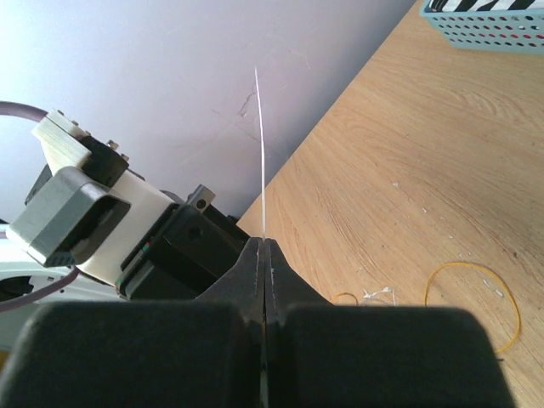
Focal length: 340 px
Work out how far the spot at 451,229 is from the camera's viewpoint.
approximately 15.1in
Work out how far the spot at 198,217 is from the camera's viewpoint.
approximately 7.2in
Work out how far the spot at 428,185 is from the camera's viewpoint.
approximately 17.0in
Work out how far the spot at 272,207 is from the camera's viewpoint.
approximately 28.1in
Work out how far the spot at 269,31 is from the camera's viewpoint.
approximately 25.5in
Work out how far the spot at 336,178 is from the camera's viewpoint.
approximately 23.1in
